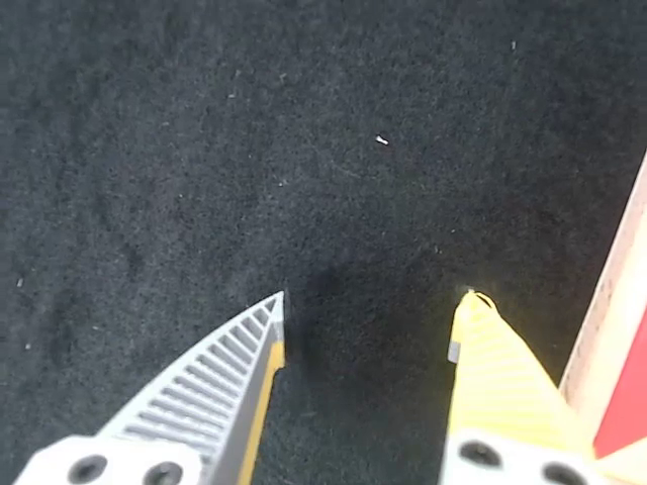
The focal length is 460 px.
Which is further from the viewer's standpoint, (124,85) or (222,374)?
(124,85)

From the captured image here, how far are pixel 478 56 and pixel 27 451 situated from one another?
0.576ft

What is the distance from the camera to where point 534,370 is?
93 mm

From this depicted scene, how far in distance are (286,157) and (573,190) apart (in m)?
0.083

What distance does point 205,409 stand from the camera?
84 millimetres

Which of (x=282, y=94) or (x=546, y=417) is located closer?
(x=546, y=417)

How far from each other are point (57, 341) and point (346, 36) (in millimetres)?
122

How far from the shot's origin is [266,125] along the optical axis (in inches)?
5.21

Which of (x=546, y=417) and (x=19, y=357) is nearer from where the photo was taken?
(x=546, y=417)

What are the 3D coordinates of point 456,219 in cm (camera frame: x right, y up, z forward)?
(4.2, 0.5, 13.3)

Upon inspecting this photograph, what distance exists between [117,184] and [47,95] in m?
0.032

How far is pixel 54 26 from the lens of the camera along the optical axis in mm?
131

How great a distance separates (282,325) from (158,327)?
0.044 m

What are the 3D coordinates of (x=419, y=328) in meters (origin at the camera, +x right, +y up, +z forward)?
(0.031, -0.027, 0.134)

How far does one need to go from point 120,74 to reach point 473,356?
11.9 cm

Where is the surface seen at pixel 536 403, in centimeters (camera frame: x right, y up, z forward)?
(4.1, -3.1, 8.5)

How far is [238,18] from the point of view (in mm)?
131

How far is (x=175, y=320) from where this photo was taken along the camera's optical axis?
0.135 m

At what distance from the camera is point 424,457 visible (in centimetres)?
13.6

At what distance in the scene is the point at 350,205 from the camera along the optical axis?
133mm

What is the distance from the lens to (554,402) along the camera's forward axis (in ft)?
0.279
